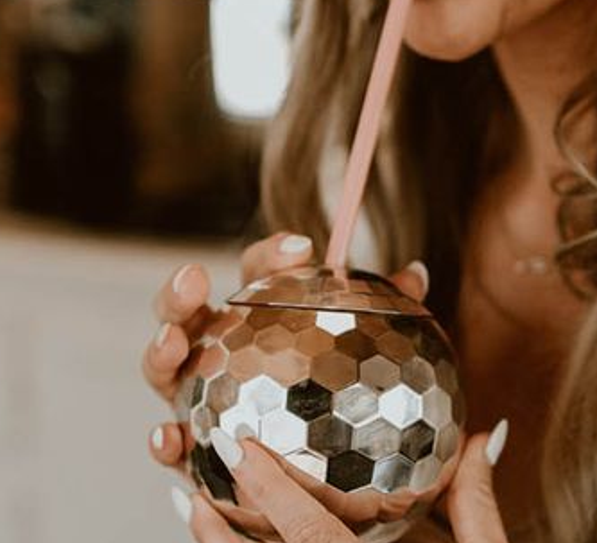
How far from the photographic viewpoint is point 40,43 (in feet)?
7.48

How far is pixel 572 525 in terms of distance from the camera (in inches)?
41.1

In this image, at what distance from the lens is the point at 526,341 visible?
1.17 meters

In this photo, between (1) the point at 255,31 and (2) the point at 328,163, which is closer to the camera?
(2) the point at 328,163

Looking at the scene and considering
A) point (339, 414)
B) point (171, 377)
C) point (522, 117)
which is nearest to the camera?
point (339, 414)

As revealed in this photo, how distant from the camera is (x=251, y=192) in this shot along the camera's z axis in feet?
7.07

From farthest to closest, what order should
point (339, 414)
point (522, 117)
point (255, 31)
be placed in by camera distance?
1. point (255, 31)
2. point (522, 117)
3. point (339, 414)

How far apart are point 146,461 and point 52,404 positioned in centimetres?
18

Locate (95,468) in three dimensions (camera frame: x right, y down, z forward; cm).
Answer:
(-27, 27, 212)

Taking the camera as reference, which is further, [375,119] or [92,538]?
[92,538]

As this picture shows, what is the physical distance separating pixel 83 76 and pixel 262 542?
4.86 ft

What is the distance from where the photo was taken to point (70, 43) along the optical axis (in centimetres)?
224

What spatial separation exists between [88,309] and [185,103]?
329 mm

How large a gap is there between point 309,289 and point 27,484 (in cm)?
147

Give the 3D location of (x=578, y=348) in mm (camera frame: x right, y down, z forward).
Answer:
(192, 53, 1064)

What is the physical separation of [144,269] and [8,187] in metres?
0.52

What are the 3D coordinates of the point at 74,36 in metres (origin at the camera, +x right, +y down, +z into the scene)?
(-0.33, -0.34, 2.24)

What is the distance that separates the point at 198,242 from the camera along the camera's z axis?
2.13 metres

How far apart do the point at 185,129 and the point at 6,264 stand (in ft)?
1.02

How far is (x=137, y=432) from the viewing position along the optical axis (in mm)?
2047

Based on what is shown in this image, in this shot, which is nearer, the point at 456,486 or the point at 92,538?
the point at 456,486

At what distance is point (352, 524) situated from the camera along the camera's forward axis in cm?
80

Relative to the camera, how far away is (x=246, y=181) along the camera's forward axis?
215 cm
